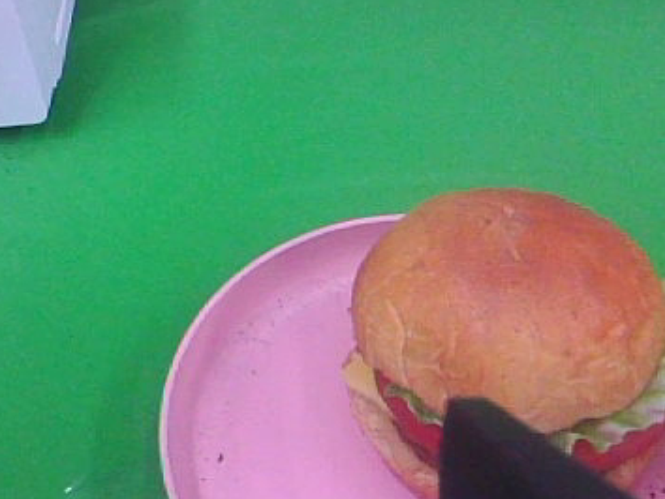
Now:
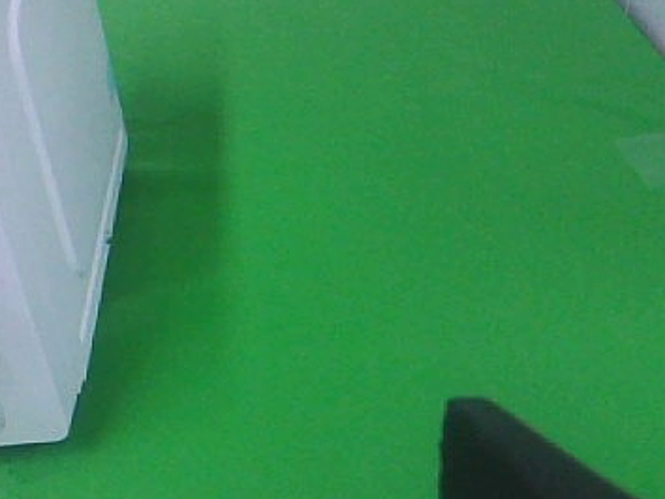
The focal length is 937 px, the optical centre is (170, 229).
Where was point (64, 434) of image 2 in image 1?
[43, 118]
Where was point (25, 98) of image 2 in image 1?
out of view
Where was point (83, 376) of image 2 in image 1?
[58, 74]
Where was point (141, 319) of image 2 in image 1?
[110, 34]
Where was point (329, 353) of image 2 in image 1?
[276, 58]
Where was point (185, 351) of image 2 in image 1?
[148, 58]
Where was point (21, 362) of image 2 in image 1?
[3, 48]
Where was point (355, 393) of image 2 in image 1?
[297, 87]
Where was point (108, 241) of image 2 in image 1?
out of view
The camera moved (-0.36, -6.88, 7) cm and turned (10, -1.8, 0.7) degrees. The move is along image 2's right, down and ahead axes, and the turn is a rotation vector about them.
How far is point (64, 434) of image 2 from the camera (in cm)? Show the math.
Match in image 1: (43, 118)
Lens distortion: small
Corrected for the turn = (43, 118) rotated by (-10, 1.8, -0.7) degrees = (73, 284)
Shift in y = 284 - 434 = -150 px
Pixels from centre = 284 - 229 = 55 px
Depth = (focal length · move down - pixels from centre · move ahead) / shift = (937 · (-6.88) - 55 · 7) / (-150) = (-6446.56 - 385) / (-150) = -6831.56 / (-150) = 45.5 cm
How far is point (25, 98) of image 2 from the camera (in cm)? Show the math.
Match in image 1: out of view, so can't triangulate
Depth by eye ≈ 42.5 cm
